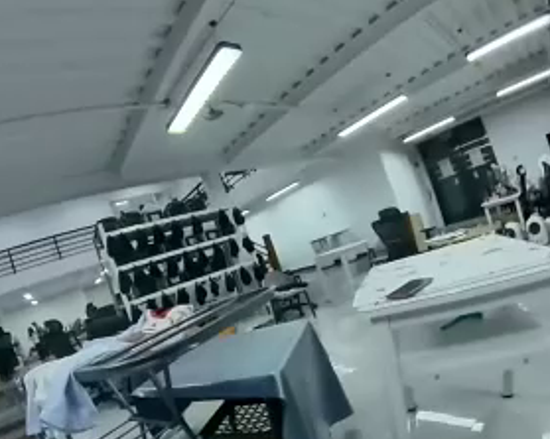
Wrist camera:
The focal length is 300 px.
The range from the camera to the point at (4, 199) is 281.6 cm.
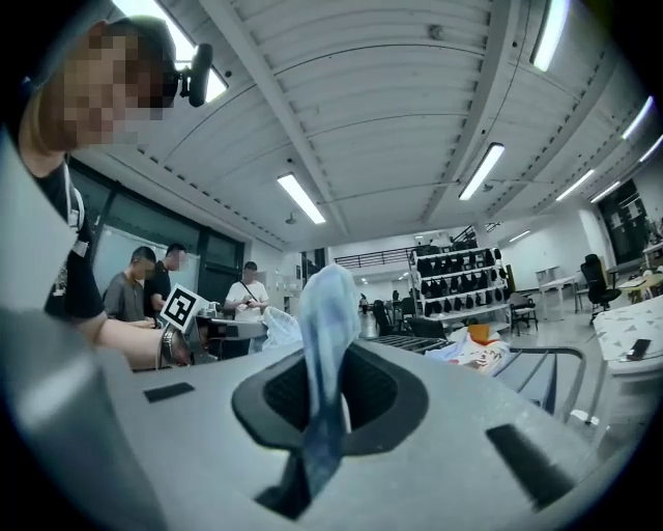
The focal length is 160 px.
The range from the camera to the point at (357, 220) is 350.6 cm.
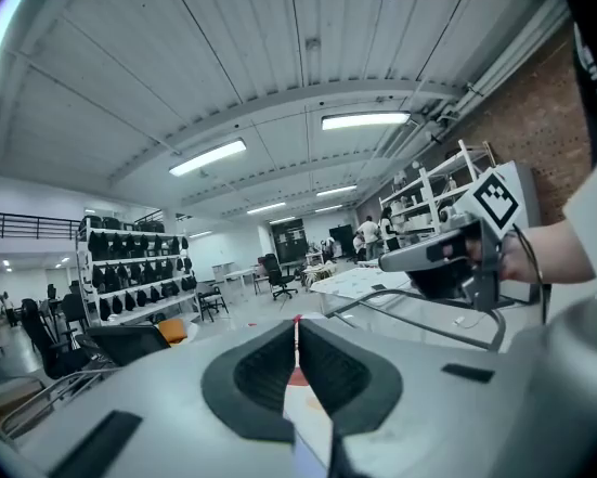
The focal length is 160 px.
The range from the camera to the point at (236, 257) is 458.6 cm.
